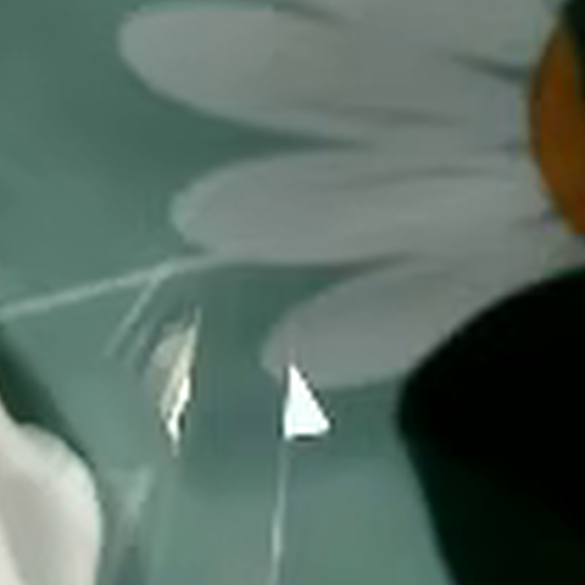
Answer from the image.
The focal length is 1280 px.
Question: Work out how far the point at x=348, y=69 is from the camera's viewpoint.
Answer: 5.9 in.

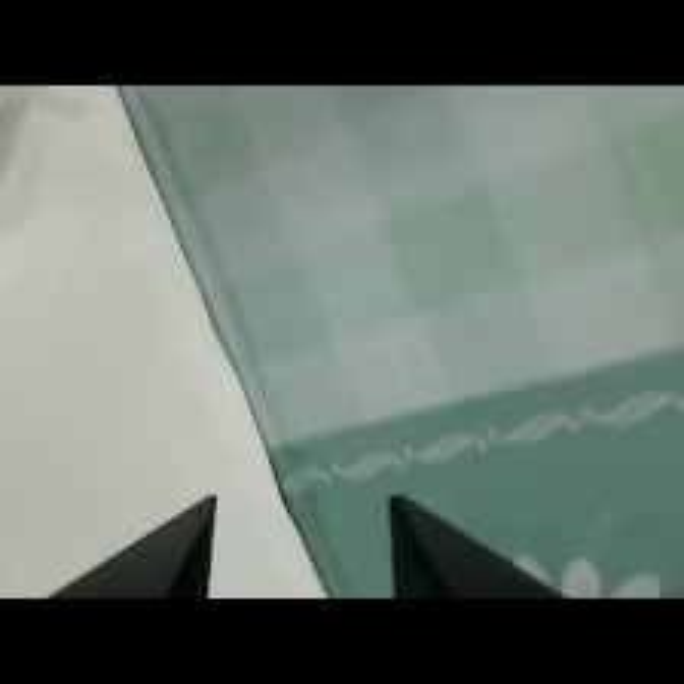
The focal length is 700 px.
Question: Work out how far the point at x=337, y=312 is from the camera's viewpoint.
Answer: 11.9 in.

